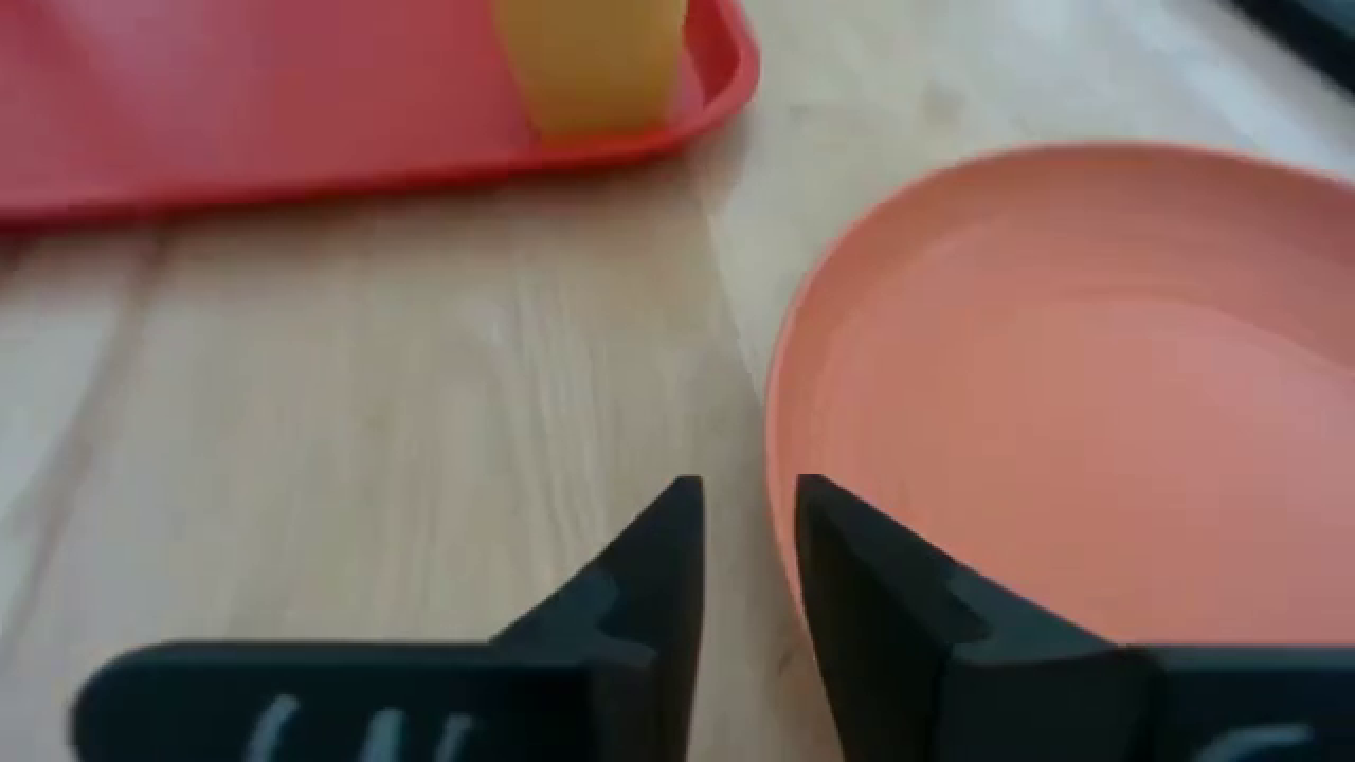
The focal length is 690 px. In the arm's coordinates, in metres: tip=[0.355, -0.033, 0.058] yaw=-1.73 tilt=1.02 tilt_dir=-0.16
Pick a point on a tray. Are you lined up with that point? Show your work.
Tray: at (185, 102)
Going straight down, the gripper lands at: (726, 633)
Error right in the image ~ -0.210 m
Error up in the image ~ 0.203 m
Image right, in the arm's axes = (cos(yaw), sin(yaw)) = (cos(-1.73), sin(-1.73)) = (-0.159, -0.987)
Image up, in the arm's axes = (-sin(yaw), cos(yaw)) = (0.987, -0.159)
Move = error right * image right + error up * image up = -0.210 * (-0.159, -0.987) + 0.203 * (0.987, -0.159) = (0.234, 0.175) m
Target = tip + move = (0.355, -0.033) + (0.234, 0.175) = (0.589, 0.142) m
Distance to move = sqrt(0.234**2 + 0.175**2) = 0.292 m
Lined up (within 0.02 m)? 0.292 >= 0.02, so no
